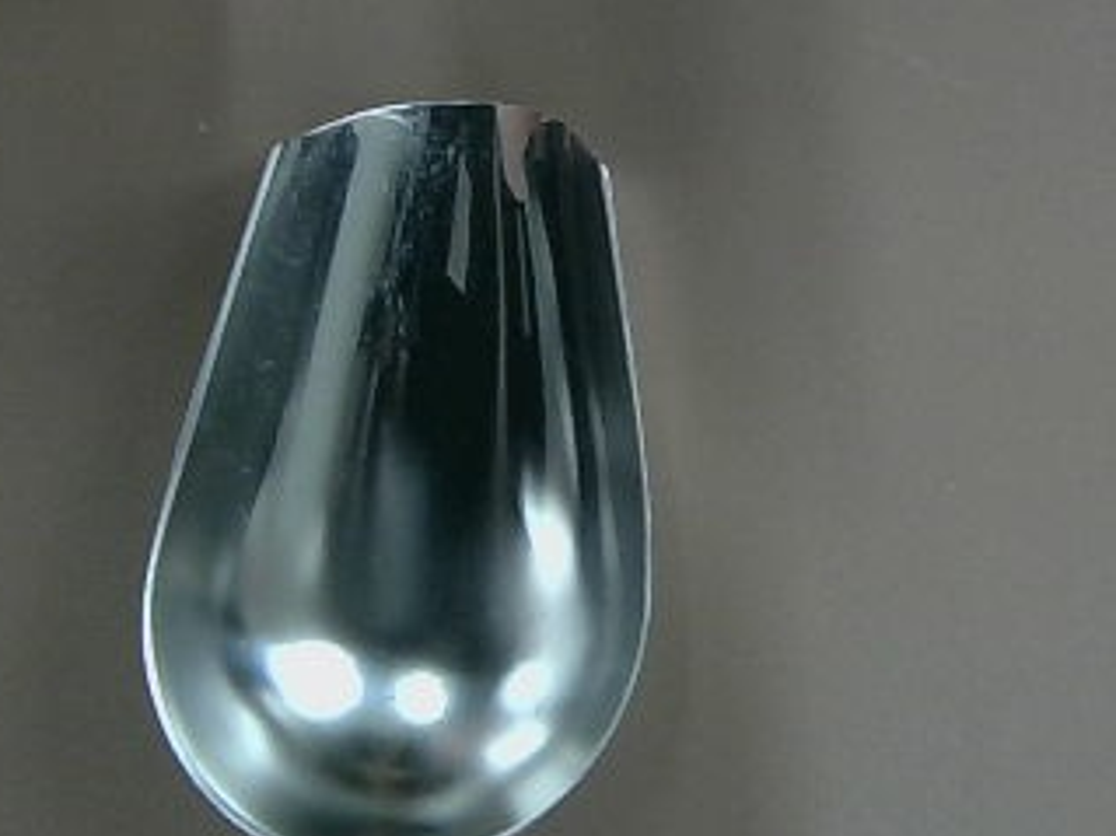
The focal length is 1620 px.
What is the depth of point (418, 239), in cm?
32.9
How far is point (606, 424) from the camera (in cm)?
32.8
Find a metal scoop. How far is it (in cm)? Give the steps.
Pixel: (393, 603)
Edges: (152, 568), (645, 568)
Size in pixels = 645 - 152 = 493 px
Actual size ≈ 9.6 cm
Depth = focal length * actual size / size in pixels = 1620 * 9.6 / 493 = 31.5 cm
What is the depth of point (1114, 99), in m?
0.340
